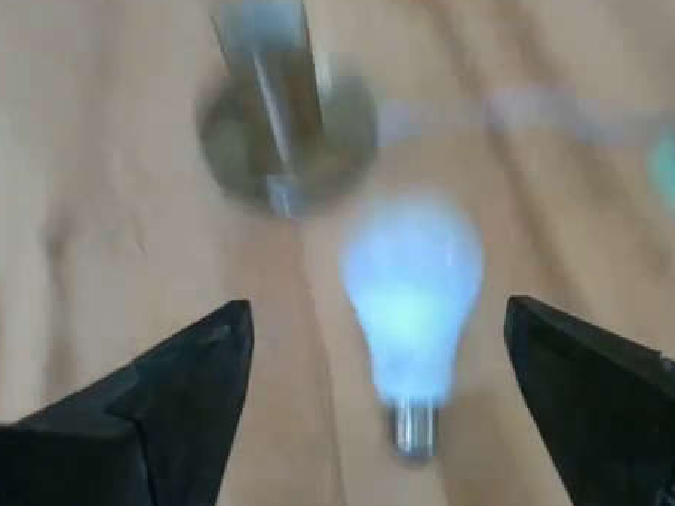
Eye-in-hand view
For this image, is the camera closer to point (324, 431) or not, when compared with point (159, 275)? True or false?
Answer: true
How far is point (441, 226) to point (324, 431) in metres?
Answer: ~0.108 m
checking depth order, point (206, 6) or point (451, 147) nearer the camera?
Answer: point (451, 147)
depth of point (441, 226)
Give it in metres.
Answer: ~0.234 m
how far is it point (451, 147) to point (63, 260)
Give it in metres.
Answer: ~0.207 m
